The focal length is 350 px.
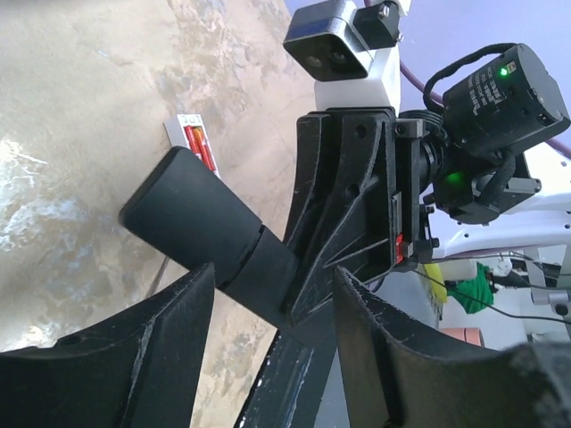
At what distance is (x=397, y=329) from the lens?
0.269 feet

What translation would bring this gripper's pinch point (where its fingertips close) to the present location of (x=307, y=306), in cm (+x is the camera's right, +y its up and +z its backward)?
(1.7, -2.5, -4.4)

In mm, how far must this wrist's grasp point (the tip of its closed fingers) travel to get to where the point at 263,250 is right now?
23

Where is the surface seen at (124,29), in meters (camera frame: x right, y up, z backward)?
(-0.149, 0.167, -0.307)

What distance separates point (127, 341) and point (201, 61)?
37.8 cm

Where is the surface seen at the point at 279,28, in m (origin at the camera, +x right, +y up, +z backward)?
(-0.019, 0.306, -0.563)

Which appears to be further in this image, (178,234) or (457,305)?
(457,305)

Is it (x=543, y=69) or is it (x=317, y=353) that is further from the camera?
(x=317, y=353)

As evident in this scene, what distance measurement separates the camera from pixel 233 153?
1.313ft

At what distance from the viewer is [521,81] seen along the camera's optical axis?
0.664 ft

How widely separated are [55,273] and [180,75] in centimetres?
22.8

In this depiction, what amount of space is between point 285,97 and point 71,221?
37.8 cm

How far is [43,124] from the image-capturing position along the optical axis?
0.236m

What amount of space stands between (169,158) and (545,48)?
659mm

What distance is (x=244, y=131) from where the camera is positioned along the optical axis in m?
0.428

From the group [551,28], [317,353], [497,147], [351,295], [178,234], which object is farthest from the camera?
[551,28]

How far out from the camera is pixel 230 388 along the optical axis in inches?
12.86

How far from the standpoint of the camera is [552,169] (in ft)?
1.001

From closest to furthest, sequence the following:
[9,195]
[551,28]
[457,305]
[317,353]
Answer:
[9,195]
[317,353]
[551,28]
[457,305]

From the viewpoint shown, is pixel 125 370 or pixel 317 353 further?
pixel 317 353

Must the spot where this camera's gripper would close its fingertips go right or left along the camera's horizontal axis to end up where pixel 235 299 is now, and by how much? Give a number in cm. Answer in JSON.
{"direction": "left", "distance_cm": 1.8}

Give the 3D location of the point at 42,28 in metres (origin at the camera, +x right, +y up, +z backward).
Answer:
(-0.179, 0.135, -0.248)

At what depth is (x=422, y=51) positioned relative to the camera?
0.603 meters

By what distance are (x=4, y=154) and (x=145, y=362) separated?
212mm

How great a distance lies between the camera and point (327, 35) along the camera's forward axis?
18.1 centimetres

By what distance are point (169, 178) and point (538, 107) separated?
0.694 ft

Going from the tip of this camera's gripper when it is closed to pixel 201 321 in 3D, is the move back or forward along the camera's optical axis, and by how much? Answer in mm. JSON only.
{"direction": "back", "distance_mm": 23}
